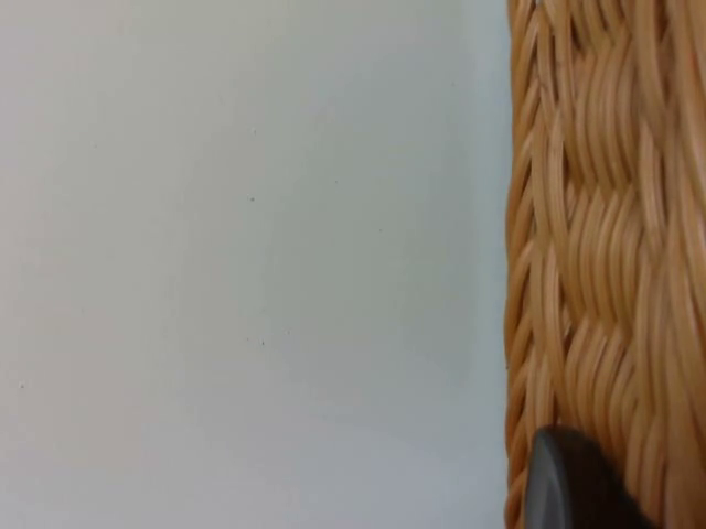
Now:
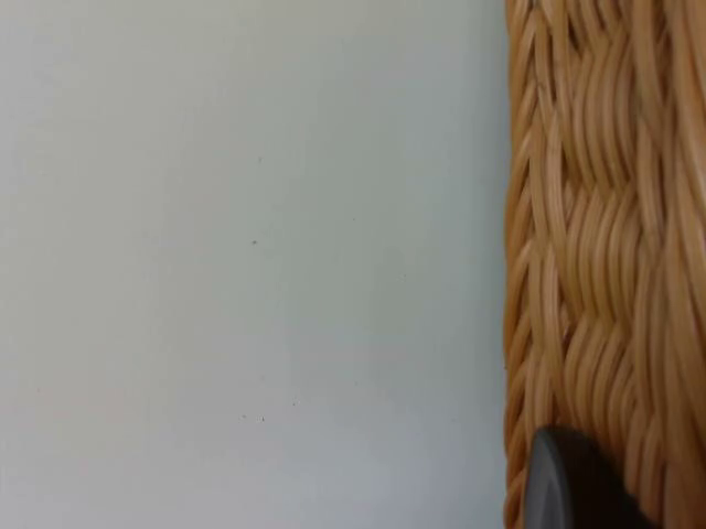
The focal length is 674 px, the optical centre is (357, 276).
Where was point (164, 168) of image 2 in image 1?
[175, 140]
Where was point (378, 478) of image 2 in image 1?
[360, 400]
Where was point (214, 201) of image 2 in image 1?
[216, 167]
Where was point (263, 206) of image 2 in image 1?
[256, 172]
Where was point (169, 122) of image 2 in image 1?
[178, 105]
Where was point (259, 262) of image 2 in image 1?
[254, 217]
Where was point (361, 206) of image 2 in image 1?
[339, 173]
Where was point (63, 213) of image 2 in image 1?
[96, 175]
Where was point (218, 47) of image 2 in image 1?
[217, 45]
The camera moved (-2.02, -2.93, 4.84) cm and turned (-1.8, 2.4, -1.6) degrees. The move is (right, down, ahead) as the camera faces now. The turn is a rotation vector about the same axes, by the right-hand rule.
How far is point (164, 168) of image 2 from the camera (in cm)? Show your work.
Match in image 1: (175, 140)
Lens distortion: small
With the camera's turn undone = (175, 140) rotated by (1.8, -2.4, 1.6) degrees = (147, 110)
Parallax in y = 110 - 168 = -58 px
Pixels from centre = 110 - 276 = -166 px
Depth = (focal length * move down - pixels from centre * move ahead) / parallax = (674 * (-2.93) - (-166) * 4.84) / (-58) = (-1974.82 - (-803.44)) / (-58) = -1171.38 / (-58) = 20.2 cm
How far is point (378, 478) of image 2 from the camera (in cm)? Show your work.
Match in image 1: (360, 400)
Lens distortion: small
With the camera's turn undone = (360, 400) rotated by (1.8, -2.4, 1.6) degrees = (329, 378)
Parallax in y = 378 - 478 = -100 px
Pixels from centre = 378 - 276 = 102 px
Depth = (focal length * move down - pixels from centre * move ahead) / parallax = (674 * (-2.93) - 102 * 4.84) / (-100) = (-1974.82 - 493.68) / (-100) = -2468.5 / (-100) = 24.7 cm
